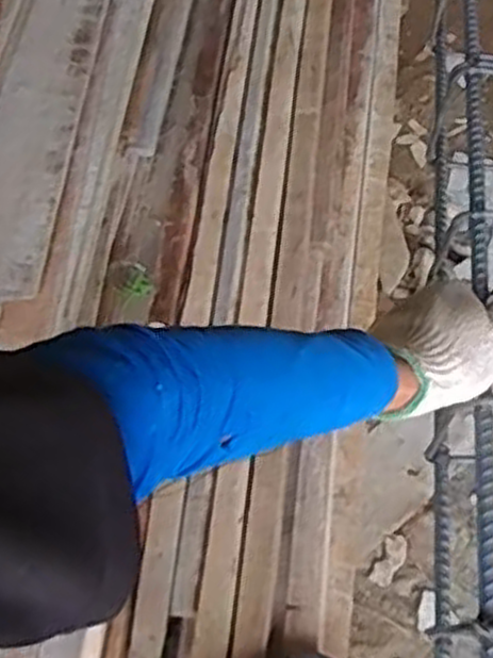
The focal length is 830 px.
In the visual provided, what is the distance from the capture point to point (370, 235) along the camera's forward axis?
5.653ft

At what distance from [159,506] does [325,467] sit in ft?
0.958

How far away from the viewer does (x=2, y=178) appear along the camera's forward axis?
4.720 feet

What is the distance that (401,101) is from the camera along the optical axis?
187.1 centimetres

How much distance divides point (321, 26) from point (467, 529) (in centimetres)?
112.5

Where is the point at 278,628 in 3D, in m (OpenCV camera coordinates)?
(0.058, 0.476, 1.449)

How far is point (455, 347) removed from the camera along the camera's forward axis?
589 mm

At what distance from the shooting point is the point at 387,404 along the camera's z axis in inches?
21.26

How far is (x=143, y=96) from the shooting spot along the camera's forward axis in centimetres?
166.9

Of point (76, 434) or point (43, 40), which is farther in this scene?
point (43, 40)

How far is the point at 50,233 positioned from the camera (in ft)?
4.685

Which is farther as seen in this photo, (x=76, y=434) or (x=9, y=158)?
(x=9, y=158)

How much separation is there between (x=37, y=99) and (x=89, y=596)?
131.5 centimetres

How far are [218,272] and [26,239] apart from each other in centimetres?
39.2

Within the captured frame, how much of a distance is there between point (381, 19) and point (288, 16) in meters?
0.229

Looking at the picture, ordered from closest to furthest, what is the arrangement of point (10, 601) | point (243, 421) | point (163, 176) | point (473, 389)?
1. point (10, 601)
2. point (243, 421)
3. point (473, 389)
4. point (163, 176)

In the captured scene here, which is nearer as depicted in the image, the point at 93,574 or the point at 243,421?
the point at 93,574

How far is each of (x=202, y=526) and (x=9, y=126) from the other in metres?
0.766

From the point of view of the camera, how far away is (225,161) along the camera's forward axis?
1.743 metres

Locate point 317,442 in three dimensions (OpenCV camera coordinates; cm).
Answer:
(13.2, 19.9, 154.7)

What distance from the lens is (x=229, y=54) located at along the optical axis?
72.98 inches

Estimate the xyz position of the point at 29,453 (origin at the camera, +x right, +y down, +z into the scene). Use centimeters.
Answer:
(-7.3, 4.0, 30.6)

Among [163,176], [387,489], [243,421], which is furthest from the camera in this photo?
[163,176]
